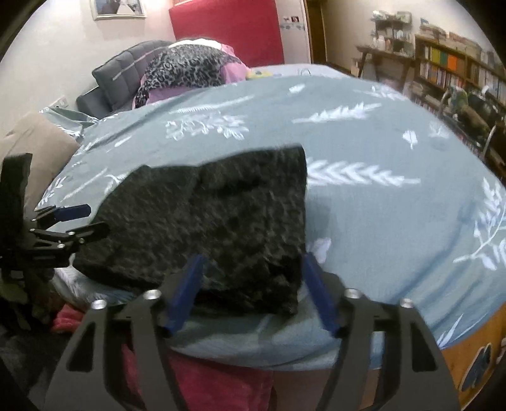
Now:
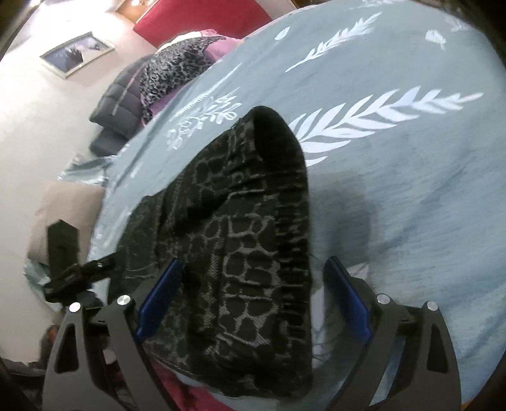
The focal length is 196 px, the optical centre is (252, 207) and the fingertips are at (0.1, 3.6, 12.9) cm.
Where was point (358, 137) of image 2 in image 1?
[331, 183]
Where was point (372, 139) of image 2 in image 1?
[340, 187]
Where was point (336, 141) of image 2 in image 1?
[318, 181]
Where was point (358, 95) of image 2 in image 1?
[339, 158]
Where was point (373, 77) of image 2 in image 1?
[352, 151]
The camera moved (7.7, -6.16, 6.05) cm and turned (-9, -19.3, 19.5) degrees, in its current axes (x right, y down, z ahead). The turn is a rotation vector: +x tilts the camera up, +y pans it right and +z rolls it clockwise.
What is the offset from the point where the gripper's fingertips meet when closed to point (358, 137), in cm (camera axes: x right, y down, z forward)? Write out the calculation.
Match in image 1: (331, 183)
Lens distortion: too large to triangulate
Depth ≈ 13.7 cm
Right of the camera ≈ 8.8 cm
Down from the camera ≈ -5.8 cm
Offset = (right, down, depth) - fingertips = (8.8, -5.8, 13.7) - (0.1, 3.6, 12.9) = (8.7, -9.4, 0.8) cm
Is that point where the fingertips would close? no
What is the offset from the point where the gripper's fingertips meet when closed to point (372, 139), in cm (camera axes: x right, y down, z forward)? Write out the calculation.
Match in image 1: (340, 187)
Lens distortion: too large to triangulate
Depth ≈ 12.4 cm
Right of the camera ≈ 9.4 cm
Down from the camera ≈ -5.3 cm
Offset = (right, down, depth) - fingertips = (9.4, -5.3, 12.4) - (0.1, 3.6, 12.9) = (9.3, -8.9, -0.5) cm
Is that point where the fingertips would close? no
